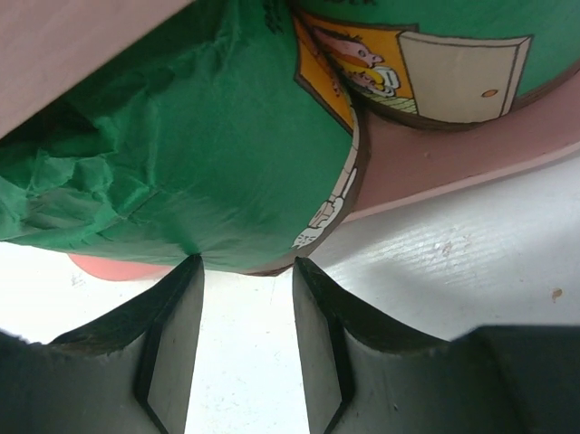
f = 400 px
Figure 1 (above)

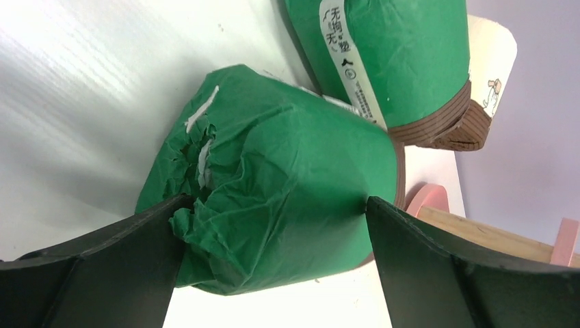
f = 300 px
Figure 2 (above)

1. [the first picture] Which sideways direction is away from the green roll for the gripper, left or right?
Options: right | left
right
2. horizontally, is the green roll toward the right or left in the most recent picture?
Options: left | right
right
